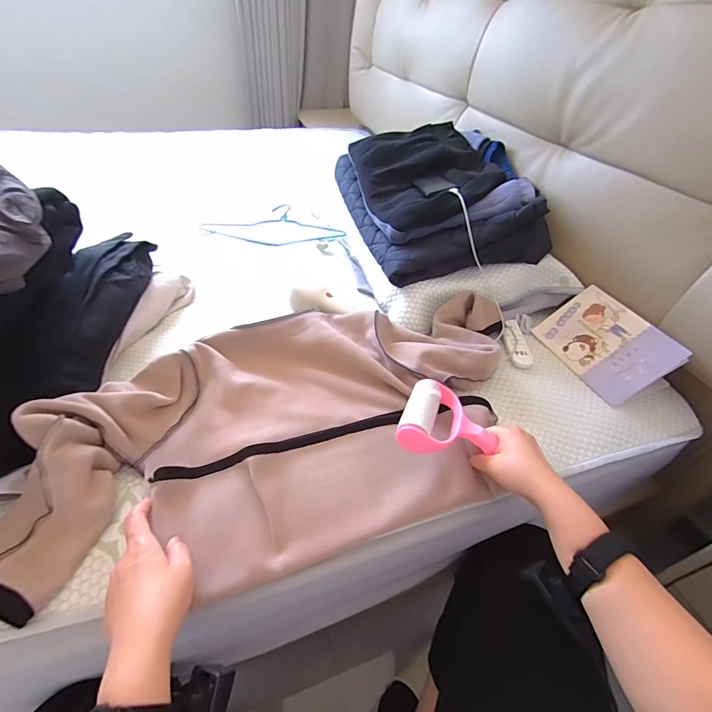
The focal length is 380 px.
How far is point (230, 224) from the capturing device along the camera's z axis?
1.009 meters

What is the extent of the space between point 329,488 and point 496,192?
605 millimetres

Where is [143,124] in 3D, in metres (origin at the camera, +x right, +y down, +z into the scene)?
(-1.063, -1.160, 1.888)

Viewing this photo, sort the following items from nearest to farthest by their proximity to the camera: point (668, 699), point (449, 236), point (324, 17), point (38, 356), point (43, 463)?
point (668, 699)
point (43, 463)
point (38, 356)
point (449, 236)
point (324, 17)

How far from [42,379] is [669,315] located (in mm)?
953

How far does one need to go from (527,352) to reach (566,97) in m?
0.513

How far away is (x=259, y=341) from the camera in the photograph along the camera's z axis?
24.53 inches

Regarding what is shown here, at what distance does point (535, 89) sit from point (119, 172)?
1.264 meters

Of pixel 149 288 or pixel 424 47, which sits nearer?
pixel 149 288

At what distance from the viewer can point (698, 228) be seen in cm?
58.5

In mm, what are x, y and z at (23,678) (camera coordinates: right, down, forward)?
(-870, 845, 987)

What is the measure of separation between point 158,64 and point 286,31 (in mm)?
650

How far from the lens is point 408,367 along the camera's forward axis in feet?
1.957

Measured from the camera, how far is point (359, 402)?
0.582 metres

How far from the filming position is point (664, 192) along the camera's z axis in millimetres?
614

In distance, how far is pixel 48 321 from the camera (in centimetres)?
55.5

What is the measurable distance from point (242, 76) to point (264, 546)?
225.3cm

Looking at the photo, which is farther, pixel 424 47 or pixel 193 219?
pixel 424 47

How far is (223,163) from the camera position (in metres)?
1.437

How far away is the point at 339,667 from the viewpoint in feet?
2.506

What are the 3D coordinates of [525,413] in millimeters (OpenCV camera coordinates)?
(268, 91, 597)

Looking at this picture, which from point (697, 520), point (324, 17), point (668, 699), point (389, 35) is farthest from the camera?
point (324, 17)

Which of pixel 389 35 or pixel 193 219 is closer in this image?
pixel 193 219
